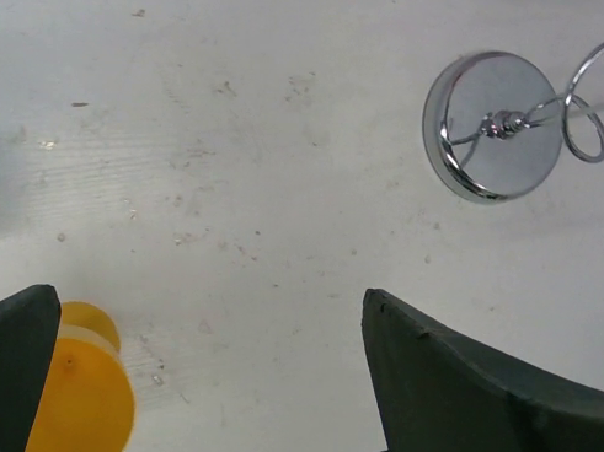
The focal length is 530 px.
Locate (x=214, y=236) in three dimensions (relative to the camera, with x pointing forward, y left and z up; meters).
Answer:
(0.458, 0.077, -0.009)

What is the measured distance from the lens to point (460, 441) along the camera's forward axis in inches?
3.52

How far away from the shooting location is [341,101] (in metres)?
0.501

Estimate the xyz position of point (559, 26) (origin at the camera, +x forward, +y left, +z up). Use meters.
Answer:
(0.589, -0.260, 0.205)

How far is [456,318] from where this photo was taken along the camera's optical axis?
546 mm

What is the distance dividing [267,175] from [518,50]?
0.968ft

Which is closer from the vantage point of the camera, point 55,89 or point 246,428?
point 55,89

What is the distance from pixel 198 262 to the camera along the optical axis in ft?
1.485

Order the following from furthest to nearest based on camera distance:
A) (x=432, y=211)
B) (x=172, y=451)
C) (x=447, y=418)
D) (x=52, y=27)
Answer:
(x=432, y=211)
(x=172, y=451)
(x=52, y=27)
(x=447, y=418)

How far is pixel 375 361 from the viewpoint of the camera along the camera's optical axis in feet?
0.454

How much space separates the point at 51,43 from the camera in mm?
408

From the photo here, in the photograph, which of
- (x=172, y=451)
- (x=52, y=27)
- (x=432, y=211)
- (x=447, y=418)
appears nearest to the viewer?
(x=447, y=418)

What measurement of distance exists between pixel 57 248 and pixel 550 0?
543 millimetres

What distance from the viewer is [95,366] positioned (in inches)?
10.62

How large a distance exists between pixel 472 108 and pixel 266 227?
0.228 metres

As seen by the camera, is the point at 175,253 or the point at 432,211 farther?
the point at 432,211

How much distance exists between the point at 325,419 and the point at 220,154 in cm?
26.1

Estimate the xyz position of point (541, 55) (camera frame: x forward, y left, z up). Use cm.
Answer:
(58.1, -24.1, 17.3)

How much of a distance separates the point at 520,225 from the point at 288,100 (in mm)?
273

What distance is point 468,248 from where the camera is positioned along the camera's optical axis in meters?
0.550

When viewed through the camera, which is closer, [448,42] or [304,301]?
[304,301]

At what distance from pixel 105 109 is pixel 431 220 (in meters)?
0.319

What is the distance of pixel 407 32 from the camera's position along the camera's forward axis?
0.525 meters
